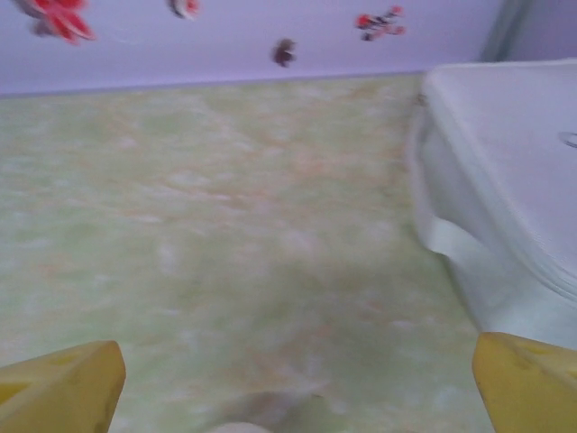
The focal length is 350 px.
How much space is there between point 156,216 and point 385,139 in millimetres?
267

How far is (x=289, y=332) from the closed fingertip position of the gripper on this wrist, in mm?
178

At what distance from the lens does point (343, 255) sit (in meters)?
0.307

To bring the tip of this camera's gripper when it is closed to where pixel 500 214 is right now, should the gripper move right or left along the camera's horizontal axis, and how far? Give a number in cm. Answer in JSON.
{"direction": "right", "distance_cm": 13.1}

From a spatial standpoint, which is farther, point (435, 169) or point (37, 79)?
point (37, 79)

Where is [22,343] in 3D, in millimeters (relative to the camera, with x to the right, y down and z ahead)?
(-200, 94, 259)

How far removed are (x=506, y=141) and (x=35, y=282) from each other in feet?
1.290

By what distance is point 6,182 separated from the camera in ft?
1.209

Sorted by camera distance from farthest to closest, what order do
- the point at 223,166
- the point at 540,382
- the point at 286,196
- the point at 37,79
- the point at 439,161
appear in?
the point at 37,79 → the point at 223,166 → the point at 286,196 → the point at 439,161 → the point at 540,382

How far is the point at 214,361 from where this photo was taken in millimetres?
250

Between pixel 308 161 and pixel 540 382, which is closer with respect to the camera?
pixel 540 382

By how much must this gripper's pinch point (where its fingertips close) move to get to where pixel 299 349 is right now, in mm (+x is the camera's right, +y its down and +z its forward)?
(5, 60, 162)

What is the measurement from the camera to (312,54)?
1.671ft

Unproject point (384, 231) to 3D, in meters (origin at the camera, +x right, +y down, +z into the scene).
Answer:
(0.086, 0.013, 0.324)

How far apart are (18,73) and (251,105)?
34.0 centimetres

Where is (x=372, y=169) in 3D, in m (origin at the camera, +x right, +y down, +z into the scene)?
(0.088, -0.052, 0.378)

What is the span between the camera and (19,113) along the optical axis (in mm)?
451

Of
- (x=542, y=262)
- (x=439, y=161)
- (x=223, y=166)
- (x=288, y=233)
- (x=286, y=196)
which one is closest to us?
(x=542, y=262)

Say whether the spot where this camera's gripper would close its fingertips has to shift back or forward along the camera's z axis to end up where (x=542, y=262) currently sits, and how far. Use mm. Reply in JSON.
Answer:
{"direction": "forward", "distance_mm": 103}

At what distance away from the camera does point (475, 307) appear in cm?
26.3

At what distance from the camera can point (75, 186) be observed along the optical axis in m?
0.364

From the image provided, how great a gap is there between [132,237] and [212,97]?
0.235m

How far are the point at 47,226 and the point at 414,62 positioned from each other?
1.718ft

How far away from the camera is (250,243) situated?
317 mm

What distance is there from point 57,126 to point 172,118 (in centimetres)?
14.2

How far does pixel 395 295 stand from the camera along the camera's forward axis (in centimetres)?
28.2

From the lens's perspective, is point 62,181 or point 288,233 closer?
point 288,233
